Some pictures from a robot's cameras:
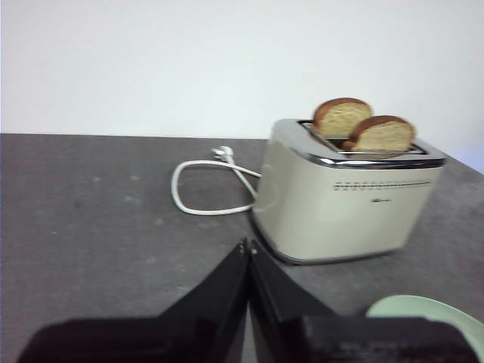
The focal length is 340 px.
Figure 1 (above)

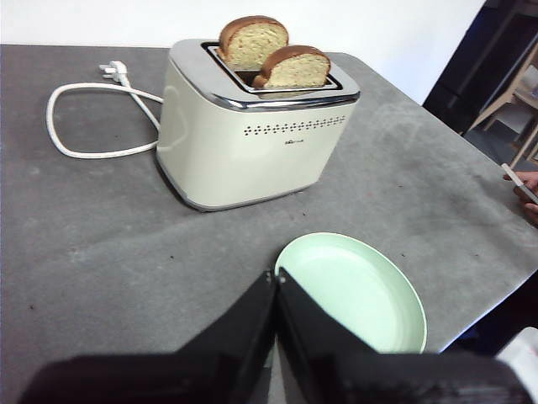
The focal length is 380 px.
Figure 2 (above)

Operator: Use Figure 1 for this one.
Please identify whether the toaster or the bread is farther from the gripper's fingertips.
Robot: The bread.
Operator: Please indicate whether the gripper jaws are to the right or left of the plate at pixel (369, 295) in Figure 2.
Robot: Left.
